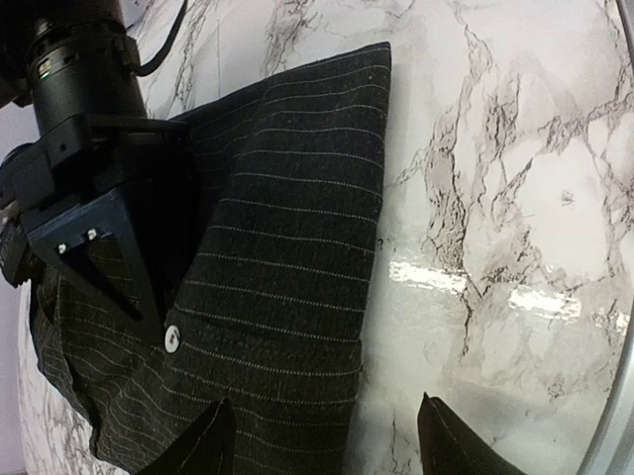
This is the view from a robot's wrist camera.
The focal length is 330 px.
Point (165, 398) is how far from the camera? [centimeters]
12.2 centimeters
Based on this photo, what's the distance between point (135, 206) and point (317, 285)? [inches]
3.0 inches
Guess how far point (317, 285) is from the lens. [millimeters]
121 millimeters
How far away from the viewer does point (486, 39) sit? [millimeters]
131 millimeters
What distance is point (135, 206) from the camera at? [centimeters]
11.2 centimeters
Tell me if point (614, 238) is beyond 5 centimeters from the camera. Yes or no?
Yes
